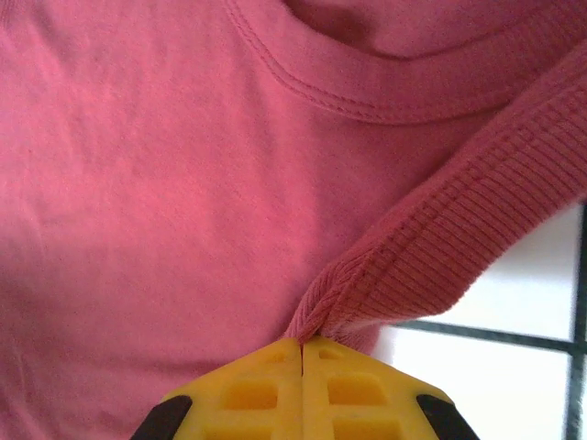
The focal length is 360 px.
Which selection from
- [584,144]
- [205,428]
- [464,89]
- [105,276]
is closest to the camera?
[205,428]

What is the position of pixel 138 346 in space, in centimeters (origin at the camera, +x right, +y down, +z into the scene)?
(-8.5, 6.8, 19.9)

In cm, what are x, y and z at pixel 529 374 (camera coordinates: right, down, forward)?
(7.3, 4.7, 11.1)

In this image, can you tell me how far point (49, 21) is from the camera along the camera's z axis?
18.2 centimetres

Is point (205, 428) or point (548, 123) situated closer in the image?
point (205, 428)

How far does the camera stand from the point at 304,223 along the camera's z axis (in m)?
0.134

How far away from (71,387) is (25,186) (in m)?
0.137

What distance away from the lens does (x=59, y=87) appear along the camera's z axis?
0.619ft

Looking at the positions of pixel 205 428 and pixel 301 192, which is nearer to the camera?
pixel 205 428

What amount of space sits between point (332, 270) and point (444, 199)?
0.105 ft

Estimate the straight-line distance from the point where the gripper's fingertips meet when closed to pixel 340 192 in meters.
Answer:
0.057

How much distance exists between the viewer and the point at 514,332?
0.111 meters

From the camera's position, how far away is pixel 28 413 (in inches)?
11.09

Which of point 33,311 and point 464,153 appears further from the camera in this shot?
point 33,311

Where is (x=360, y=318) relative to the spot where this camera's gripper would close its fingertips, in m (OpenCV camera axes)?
(0.015, -0.010, 0.000)

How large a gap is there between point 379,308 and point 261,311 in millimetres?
73

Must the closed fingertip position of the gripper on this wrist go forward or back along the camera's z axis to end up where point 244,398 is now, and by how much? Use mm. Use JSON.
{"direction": "back", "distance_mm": 21}

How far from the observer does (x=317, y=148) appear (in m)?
0.127

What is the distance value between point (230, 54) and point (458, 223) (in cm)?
10.4

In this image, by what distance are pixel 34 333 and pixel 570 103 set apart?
317 millimetres

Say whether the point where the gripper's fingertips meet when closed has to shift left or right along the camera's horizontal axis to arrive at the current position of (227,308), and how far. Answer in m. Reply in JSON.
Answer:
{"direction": "left", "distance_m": 0.031}

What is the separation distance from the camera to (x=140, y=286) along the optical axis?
7.43 inches

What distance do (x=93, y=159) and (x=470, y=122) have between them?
176 millimetres

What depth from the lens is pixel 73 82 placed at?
0.182 m

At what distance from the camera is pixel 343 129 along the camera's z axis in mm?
121

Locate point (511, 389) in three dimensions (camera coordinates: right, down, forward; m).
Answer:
(0.069, 0.053, 0.114)

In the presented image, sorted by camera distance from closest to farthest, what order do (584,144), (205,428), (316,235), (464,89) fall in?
1. (205,428)
2. (584,144)
3. (464,89)
4. (316,235)
